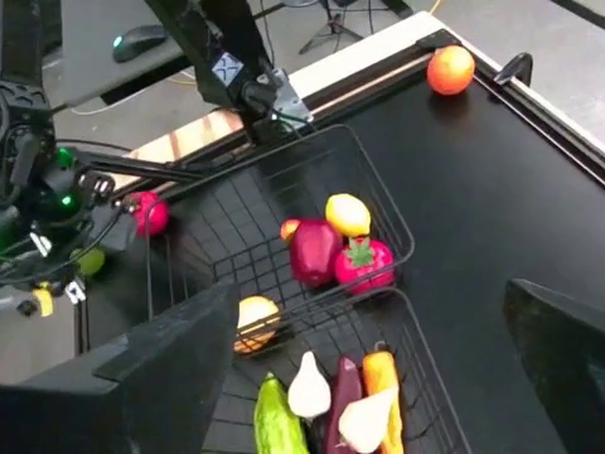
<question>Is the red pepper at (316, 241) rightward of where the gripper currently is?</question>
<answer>no</answer>
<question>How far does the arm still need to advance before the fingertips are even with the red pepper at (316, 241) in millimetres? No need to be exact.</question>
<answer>374 mm</answer>
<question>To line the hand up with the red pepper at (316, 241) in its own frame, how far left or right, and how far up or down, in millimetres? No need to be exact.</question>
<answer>left 39 mm, down 138 mm</answer>
